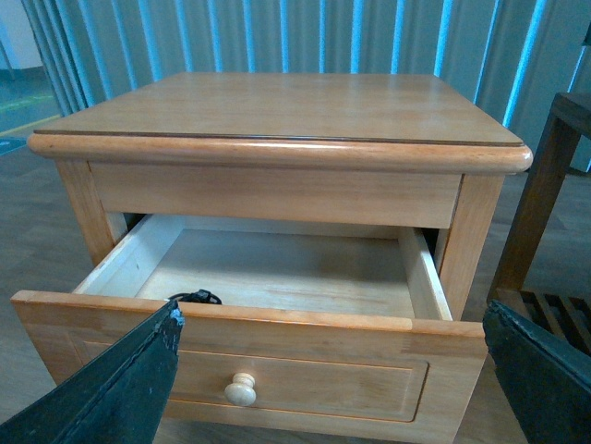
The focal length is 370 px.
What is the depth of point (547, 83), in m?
1.398
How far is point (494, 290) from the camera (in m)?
0.822
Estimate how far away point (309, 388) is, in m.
0.301
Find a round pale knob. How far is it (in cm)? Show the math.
Pixel: (241, 393)
Endpoints: (240, 373), (240, 405)
Span in the image = 405 - 373 = 32 px
Actual span ≈ 2.4 cm
Distance from the camera = focal length · actual span / span in the image = 370 · 2.4 / 32 = 27.8 cm
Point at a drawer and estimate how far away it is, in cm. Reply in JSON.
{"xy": [333, 314], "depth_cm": 27.0}
